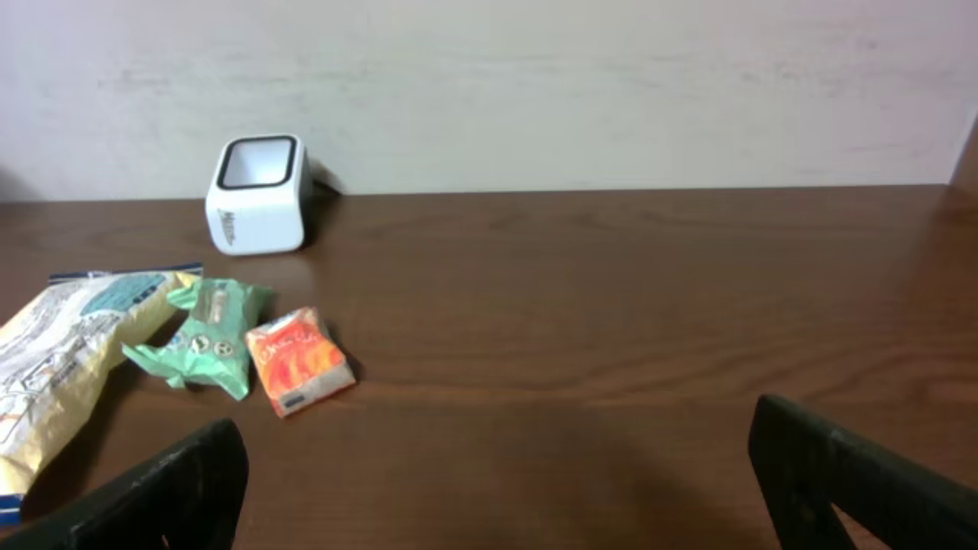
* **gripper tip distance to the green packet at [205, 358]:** 29.5 centimetres
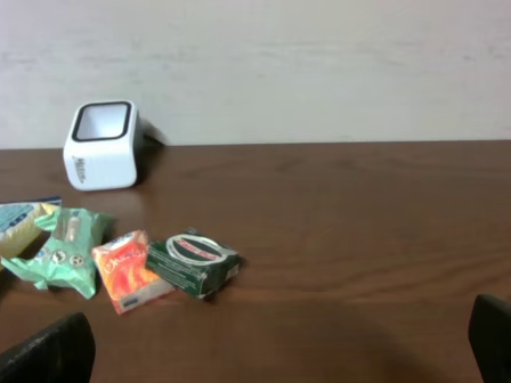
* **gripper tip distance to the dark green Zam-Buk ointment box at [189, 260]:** 22.9 centimetres
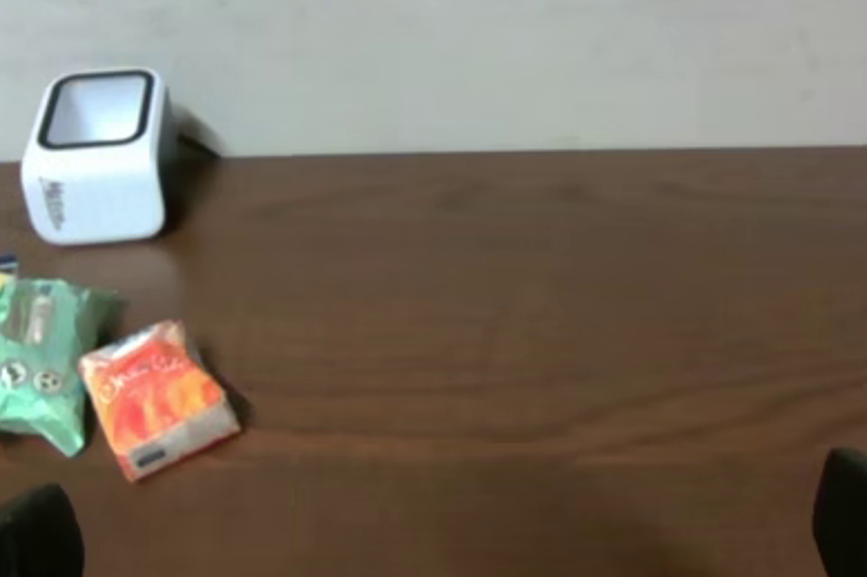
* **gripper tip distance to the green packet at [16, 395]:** 29.6 centimetres
